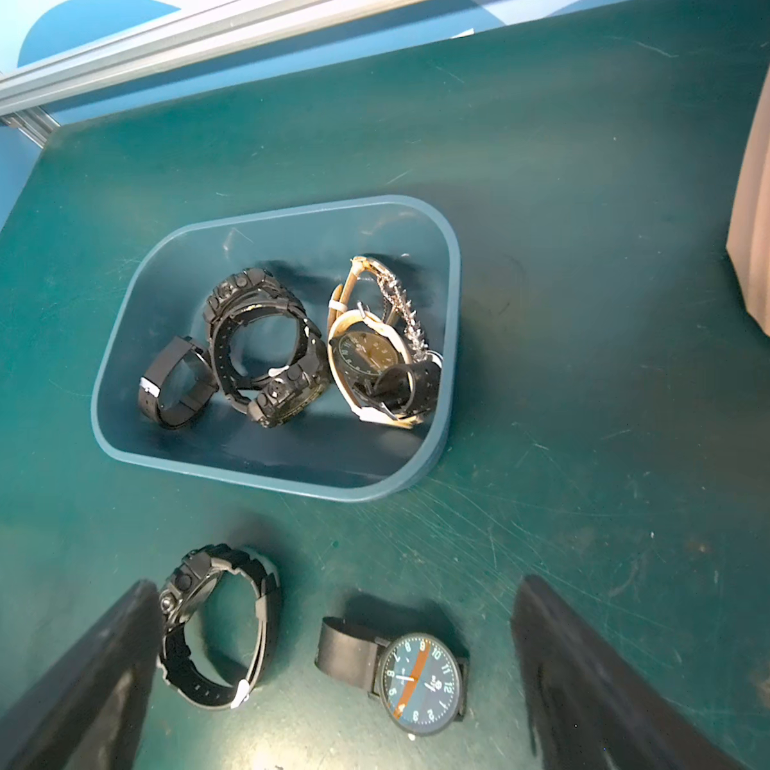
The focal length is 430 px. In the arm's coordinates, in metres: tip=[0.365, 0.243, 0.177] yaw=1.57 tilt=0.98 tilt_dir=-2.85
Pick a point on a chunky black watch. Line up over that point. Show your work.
Chunky black watch: at (409, 672)
Going straight down, the gripper lands at: (448, 604)
Gap right in the image: about -0.019 m
Gap up in the image: about -0.028 m
Image right, in the arm's axes = (cos(yaw), sin(yaw)) = (cos(1.57), sin(1.57)) = (0.001, 1.000)
Image up, in the arm's axes = (-sin(yaw), cos(yaw)) = (-1.000, 0.001)
Move = gap right * image right + gap up * image up = -0.019 * (0.001, 1.000) + (-0.028) * (-1.000, 0.001) = (0.028, -0.019) m
Target = tip + move = (0.365, 0.243) + (0.028, -0.019) = (0.393, 0.224) m
Length of the move = sqrt(0.028^2 + (-0.019)^2) = 0.034 m
Lined up already (within 0.02 m)? 0.034 >= 0.02, so no
